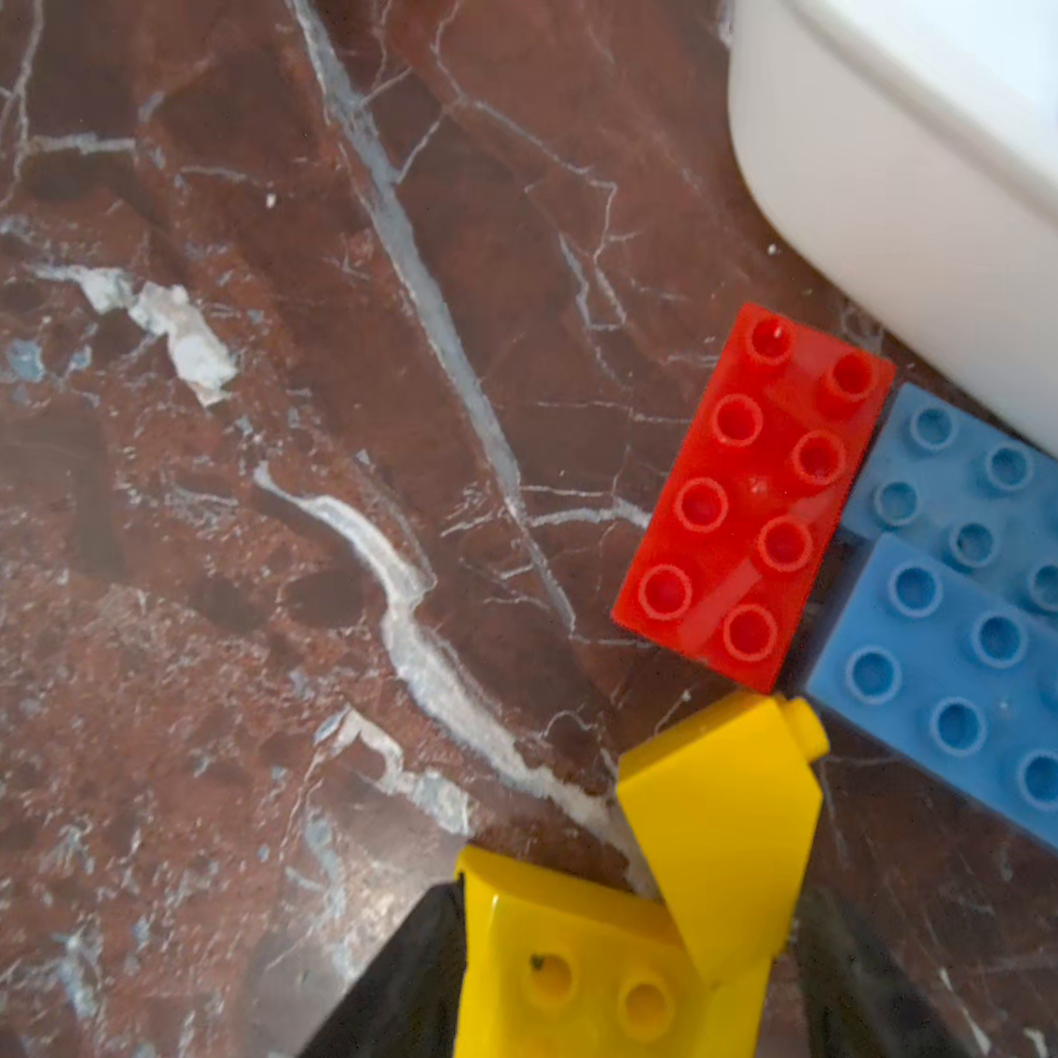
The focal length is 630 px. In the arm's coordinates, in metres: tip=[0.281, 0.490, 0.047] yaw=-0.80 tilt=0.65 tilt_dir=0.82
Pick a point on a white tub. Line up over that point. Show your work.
White tub: pixel (1011, 282)
Where the gripper would land: (623, 854)
Gap right in the image ≈ 0.064 m
Gap up in the image ≈ 0.091 m
Image right, in the arm's axes = (cos(yaw), sin(yaw)) = (cos(-0.80), sin(-0.80)) = (0.697, -0.717)
Image up, in the arm's axes = (-sin(yaw), cos(yaw)) = (0.717, 0.697)
Move = gap right · image right + gap up · image up = 0.064 · (0.697, -0.717) + 0.091 · (0.717, 0.697) = (0.110, 0.018) m
New position = tip + move = (0.281, 0.490) + (0.110, 0.018) = (0.391, 0.508) m
Length of the move = √(0.110² + 0.018²) = 0.111 m
Already lined up (within 0.02 m)? 0.111 ≥ 0.02, so no
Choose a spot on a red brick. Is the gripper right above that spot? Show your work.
Red brick: pixel (755, 497)
Where the gripper would land: (623, 854)
Gap right in the image ≈ 0.026 m
Gap up in the image ≈ 0.064 m
Image right, in the arm's axes = (cos(yaw), sin(yaw)) = (cos(-0.80), sin(-0.80)) = (0.697, -0.717)
Image up, in the arm's axes = (-sin(yaw), cos(yaw)) = (0.717, 0.697)
Move = gap right · image right + gap up · image up = 0.026 · (0.697, -0.717) + 0.064 · (0.717, 0.697) = (0.064, 0.026) m
New position = tip + move = (0.281, 0.490) + (0.064, 0.026) = (0.345, 0.516) m
Length of the move = √(0.064² + 0.026²) = 0.069 m
Lined up (within 0.02 m)? 0.069 ≥ 0.02, so no
